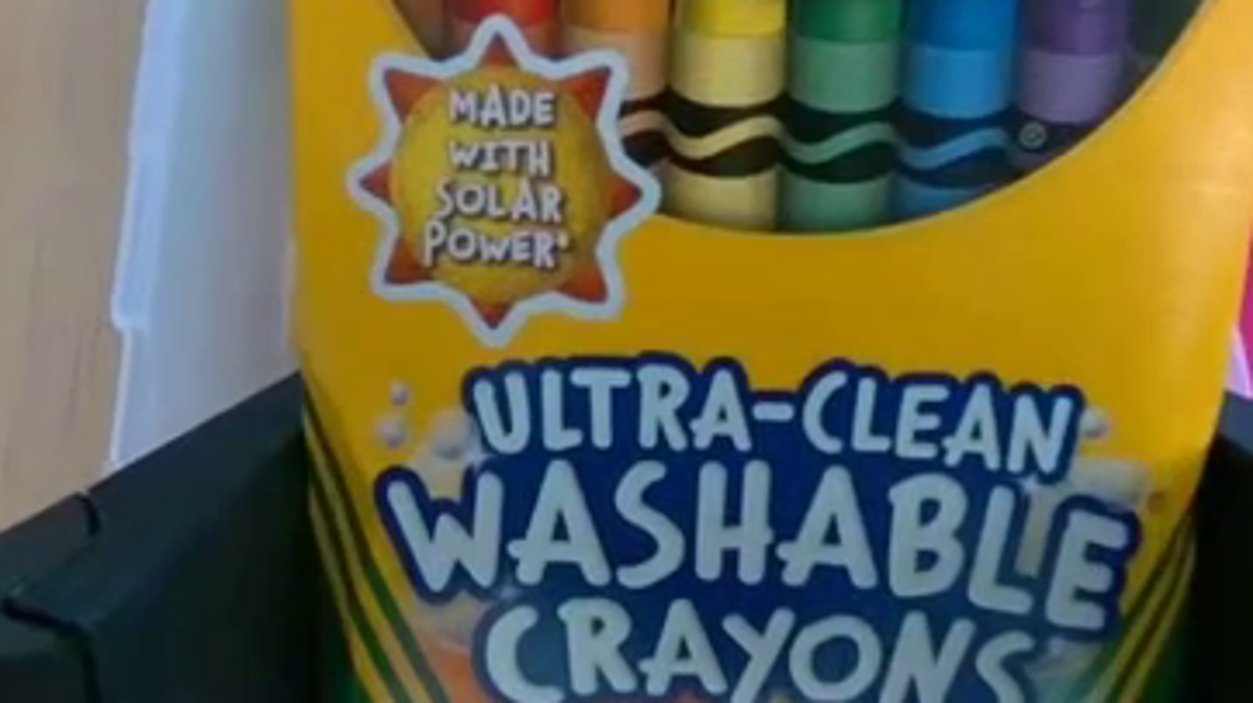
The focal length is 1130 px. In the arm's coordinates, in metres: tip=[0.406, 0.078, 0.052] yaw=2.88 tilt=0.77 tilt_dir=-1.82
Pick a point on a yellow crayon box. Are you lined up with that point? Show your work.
Yellow crayon box: at (783, 233)
Where the gripper would land if it went straight down: (734, 393)
Error right in the image ≈ 0.000 m
Error up in the image ≈ 0.000 m
Image right, in the arm's axes = (cos(yaw), sin(yaw)) = (cos(2.88), sin(2.88)) = (-0.966, 0.259)
Image up, in the arm's axes = (-sin(yaw), cos(yaw)) = (-0.259, -0.966)
Move = error right × image right + error up × image up = 0.000 × (-0.966, 0.259) + 0.000 × (-0.259, -0.966) = (0.000, 0.000) m
New position = tip + move = (0.406, 0.078) + (0.000, 0.000) = (0.406, 0.078) m
Distance to move = √(0.000² + 0.000²) = 0.000 m
Lined up (within 0.02 m)? 0.000 < 0.02, so yes
